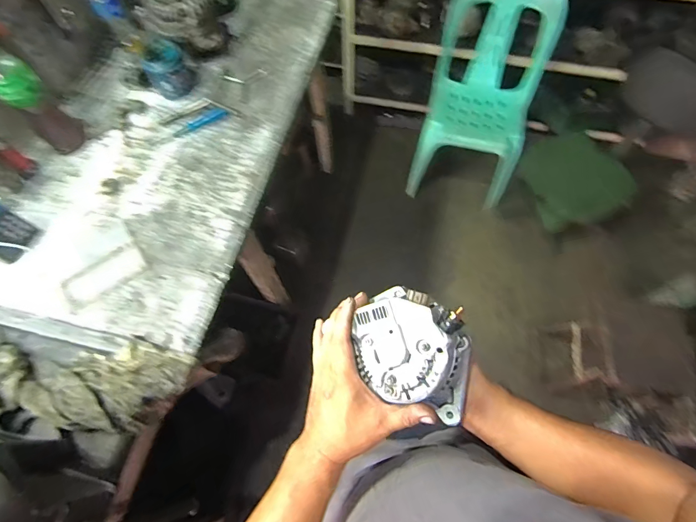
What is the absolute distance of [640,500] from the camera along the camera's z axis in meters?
0.375

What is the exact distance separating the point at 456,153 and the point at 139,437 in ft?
5.708

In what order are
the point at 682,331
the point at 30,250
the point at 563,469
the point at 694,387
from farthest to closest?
the point at 682,331 > the point at 694,387 > the point at 30,250 > the point at 563,469

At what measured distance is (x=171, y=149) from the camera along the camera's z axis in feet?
2.975

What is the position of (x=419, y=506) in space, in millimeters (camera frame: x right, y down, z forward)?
(65, 223, 339)

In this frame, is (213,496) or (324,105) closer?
(213,496)

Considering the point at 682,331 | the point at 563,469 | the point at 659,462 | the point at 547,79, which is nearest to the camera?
the point at 659,462

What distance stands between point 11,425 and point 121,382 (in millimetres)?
167

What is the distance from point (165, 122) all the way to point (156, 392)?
2.120 feet

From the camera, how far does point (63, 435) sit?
645 millimetres

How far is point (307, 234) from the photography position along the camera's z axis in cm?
171.5

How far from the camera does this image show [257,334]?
1389mm

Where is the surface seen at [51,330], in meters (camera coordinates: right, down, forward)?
(-0.580, 0.135, 0.734)

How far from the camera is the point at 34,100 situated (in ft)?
2.569

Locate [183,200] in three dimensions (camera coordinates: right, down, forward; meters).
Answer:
(-0.370, -0.135, 0.841)

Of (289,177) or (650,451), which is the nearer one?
(650,451)

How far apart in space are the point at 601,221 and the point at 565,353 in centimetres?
79.0

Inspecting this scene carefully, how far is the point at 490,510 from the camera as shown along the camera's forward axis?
11.72 inches

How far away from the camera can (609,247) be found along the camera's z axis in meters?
1.905

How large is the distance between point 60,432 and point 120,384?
124 mm

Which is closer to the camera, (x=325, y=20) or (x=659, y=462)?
(x=659, y=462)

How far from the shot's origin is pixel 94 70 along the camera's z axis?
1.022m

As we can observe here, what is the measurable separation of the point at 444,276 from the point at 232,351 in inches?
44.07
